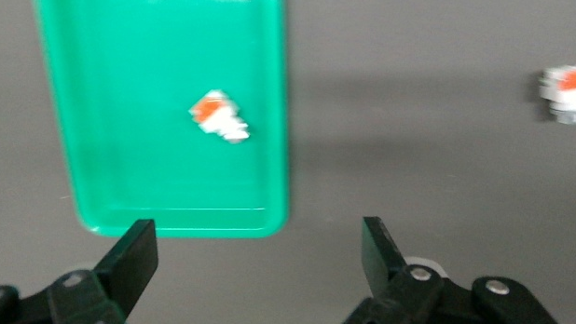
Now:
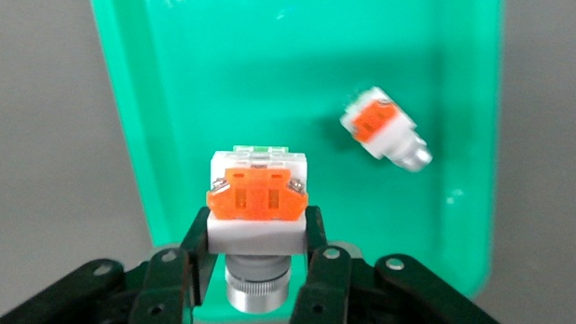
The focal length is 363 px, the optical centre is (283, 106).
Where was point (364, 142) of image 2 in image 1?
[200, 123]
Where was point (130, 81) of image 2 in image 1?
[59, 71]
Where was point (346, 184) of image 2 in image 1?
[199, 152]
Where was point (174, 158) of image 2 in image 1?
[88, 124]
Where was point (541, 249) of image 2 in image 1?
[329, 210]
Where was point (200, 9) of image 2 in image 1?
[109, 31]
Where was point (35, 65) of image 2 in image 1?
[3, 55]
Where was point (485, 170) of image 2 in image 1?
[275, 148]
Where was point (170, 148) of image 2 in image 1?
[85, 117]
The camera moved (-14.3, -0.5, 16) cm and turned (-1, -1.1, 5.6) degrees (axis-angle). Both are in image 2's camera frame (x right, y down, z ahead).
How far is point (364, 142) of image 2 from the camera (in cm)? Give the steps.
In image 1: (200, 123)
Lens distortion: small
Corrected for the turn = (200, 123) rotated by (1, 1.1, -5.6) degrees = (209, 124)
Parallax in x = 209 − 364 = -155 px
Pixels from centre = 209 − 283 = -74 px
Depth = (focal length × move right − pixels from centre × move ahead) / parallax = (363 × (-14.3) − (-74) × 16) / (-155) = (-5190.9 − (-1184)) / (-155) = -4006.9 / (-155) = 25.9 cm
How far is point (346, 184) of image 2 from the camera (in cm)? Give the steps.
In image 1: (199, 152)
Lens distortion: small
Corrected for the turn = (199, 152) rotated by (1, 1.1, -5.6) degrees = (211, 153)
Parallax in x = 211 − 346 = -135 px
Pixels from centre = 211 − 283 = -72 px
Depth = (focal length × move right − pixels from centre × move ahead) / parallax = (363 × (-14.3) − (-72) × 16) / (-135) = (-5190.9 − (-1152)) / (-135) = -4038.9 / (-135) = 29.9 cm
